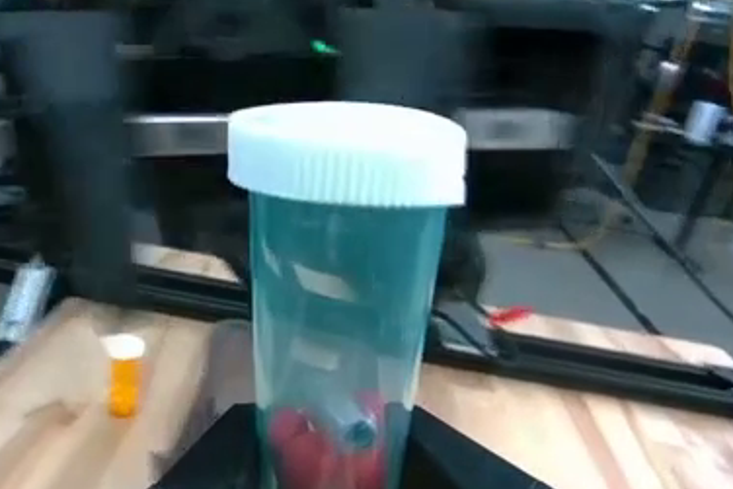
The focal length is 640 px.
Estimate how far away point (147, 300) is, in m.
0.676
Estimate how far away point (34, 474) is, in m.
0.430
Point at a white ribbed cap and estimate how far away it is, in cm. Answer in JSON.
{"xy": [353, 154], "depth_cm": 6.9}
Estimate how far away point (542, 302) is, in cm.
308.6
